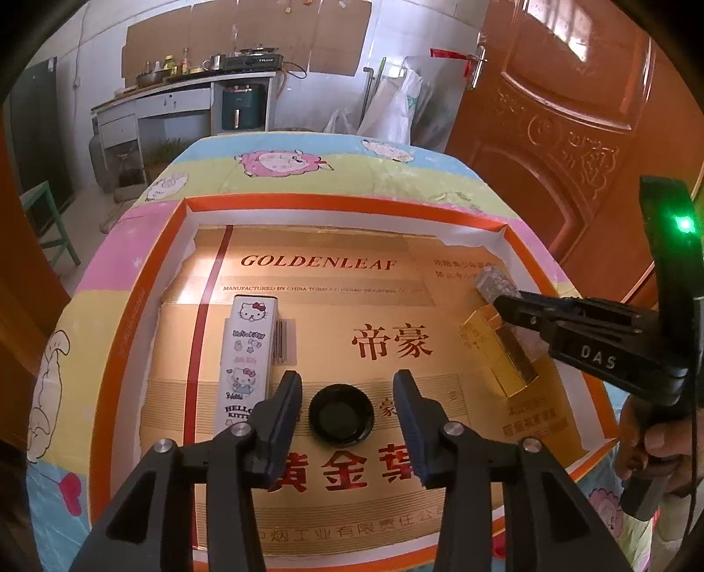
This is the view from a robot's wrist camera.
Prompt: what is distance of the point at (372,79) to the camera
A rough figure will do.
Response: 1366 mm

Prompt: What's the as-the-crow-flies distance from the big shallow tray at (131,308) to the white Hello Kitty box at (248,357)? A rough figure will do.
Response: 73 mm

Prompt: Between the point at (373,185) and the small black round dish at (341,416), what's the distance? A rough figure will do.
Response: 267 mm

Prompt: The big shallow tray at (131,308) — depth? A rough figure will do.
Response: 110 mm

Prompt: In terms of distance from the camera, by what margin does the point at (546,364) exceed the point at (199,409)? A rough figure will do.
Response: 54 mm

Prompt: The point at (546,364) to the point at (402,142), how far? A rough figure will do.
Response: 1313 mm

